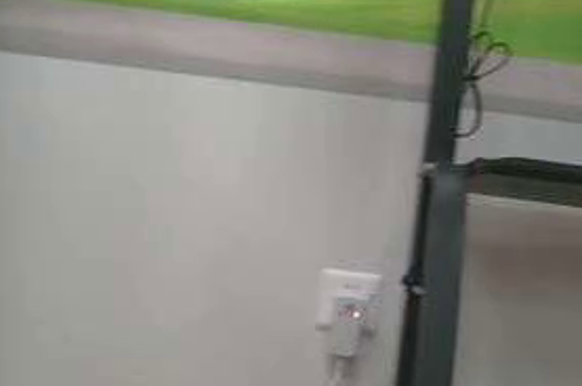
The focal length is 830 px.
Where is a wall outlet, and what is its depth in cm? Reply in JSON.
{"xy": [337, 284], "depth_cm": 119.1}
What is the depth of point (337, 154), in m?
1.192
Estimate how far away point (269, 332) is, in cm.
119.6
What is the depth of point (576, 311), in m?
1.217
